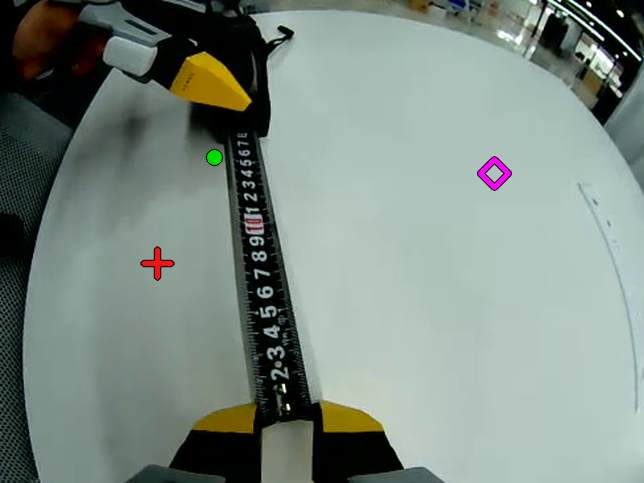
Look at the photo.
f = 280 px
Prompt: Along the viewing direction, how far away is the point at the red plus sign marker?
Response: approximately 14.2 cm

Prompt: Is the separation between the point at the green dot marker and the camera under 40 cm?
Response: yes

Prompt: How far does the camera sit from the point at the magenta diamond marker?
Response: approximately 20.3 cm

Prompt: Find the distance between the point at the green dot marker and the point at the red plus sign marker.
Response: approximately 8.4 cm

